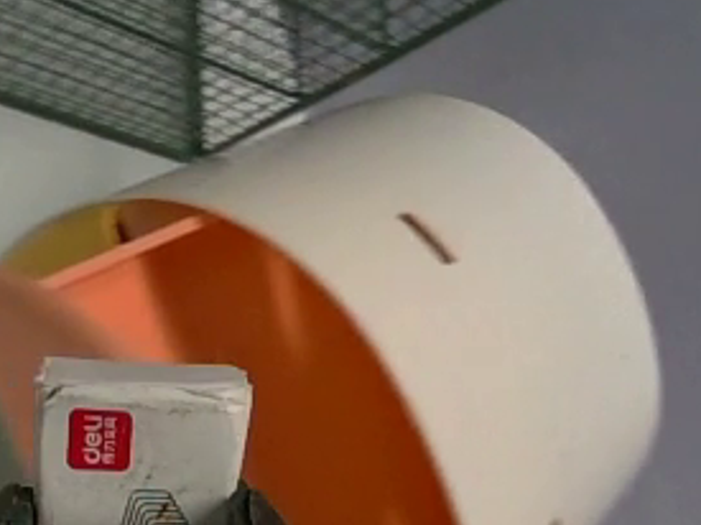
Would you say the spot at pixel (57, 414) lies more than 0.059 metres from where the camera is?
Yes.
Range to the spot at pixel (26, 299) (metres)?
0.263
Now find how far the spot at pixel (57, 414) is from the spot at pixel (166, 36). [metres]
0.515
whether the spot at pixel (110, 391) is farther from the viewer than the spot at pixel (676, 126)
No.
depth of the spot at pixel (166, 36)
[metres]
0.616
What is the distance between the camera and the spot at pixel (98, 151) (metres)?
0.554
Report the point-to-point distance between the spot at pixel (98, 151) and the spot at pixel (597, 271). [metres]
0.287
